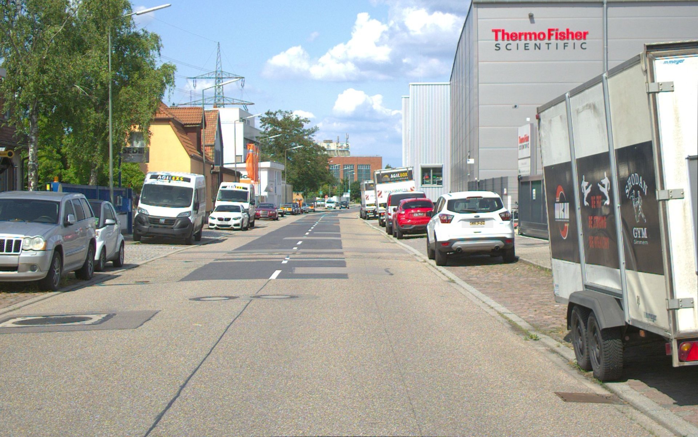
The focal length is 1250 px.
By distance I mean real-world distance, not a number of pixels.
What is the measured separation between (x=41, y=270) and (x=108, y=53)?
20899mm

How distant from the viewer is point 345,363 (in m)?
12.0

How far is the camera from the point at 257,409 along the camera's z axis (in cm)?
924

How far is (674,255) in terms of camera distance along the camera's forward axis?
9074 millimetres

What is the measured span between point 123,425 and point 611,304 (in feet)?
14.3

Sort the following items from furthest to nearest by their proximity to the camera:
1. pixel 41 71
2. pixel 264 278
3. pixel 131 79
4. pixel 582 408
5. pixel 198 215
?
1. pixel 131 79
2. pixel 198 215
3. pixel 41 71
4. pixel 264 278
5. pixel 582 408

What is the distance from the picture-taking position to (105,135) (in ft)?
167

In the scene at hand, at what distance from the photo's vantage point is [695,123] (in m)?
9.08

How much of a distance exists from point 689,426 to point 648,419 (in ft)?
1.57

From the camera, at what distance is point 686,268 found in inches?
359

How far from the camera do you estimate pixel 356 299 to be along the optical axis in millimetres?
19326

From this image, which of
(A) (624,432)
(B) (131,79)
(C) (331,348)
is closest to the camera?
(A) (624,432)

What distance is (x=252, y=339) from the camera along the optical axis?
13696mm

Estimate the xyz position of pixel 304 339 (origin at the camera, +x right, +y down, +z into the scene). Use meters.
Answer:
(-0.47, 1.37, 13.77)

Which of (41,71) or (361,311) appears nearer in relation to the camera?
(361,311)

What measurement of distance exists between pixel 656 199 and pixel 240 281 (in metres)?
14.4

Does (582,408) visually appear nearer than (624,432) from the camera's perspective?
No

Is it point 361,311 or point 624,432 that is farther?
point 361,311

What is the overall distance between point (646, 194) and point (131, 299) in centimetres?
1199

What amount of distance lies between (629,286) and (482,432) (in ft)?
8.59

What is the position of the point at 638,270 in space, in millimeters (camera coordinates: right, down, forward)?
(2427, 462, 10359)

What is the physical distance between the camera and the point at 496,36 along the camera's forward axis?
5861cm

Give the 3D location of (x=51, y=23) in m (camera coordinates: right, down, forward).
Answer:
(-9.66, -6.20, 40.77)
